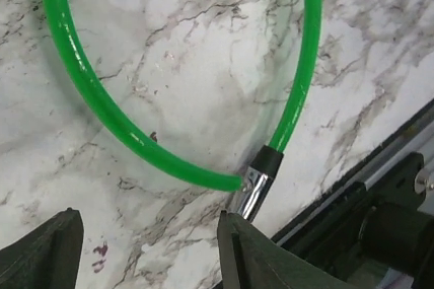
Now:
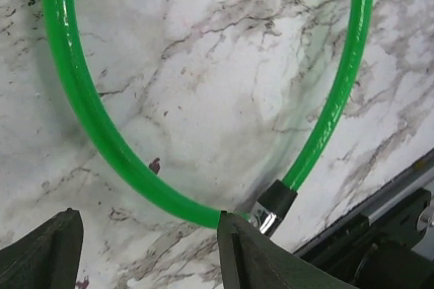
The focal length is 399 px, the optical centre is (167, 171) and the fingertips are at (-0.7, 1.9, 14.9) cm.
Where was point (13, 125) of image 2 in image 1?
[30, 108]
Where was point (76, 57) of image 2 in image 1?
[78, 50]
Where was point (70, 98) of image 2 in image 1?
[77, 86]
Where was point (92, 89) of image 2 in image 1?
[94, 76]
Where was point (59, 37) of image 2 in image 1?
[61, 34]
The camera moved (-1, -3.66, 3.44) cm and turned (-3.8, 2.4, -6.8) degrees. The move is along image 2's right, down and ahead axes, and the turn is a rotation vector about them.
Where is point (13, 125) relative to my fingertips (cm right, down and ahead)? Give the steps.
Same point in image 1: (30, 108)
Lens distortion: small
Without the rotation = (30, 108) rotated by (3.8, -2.4, 6.8) degrees = (19, 62)
Disparity in y = 62 - 125 = -63 px
Pixels from centre = 62 - 171 = -109 px
Depth = (focal length · move down - pixels from centre · move ahead) / disparity = (399 · (-3.66) - (-109) · 3.44) / (-63) = (-1460.34 - (-374.96)) / (-63) = -1085.38 / (-63) = 17.2 cm
Right of the camera = (x - centre x) · depth / focal length = (13 - 167) · 17.2 / 399 = -6.6 cm
Down from the camera = (y - centre y) · depth / focal length = (125 - 171) · 17.2 / 399 = -2.0 cm
From the fingertips = (right, down, depth) - fingertips = (-6.6, -2.0, 17.2) - (-0.7, 1.9, 14.9) = (-5.9, -3.9, 2.3) cm
Is that point where the fingertips would close? no
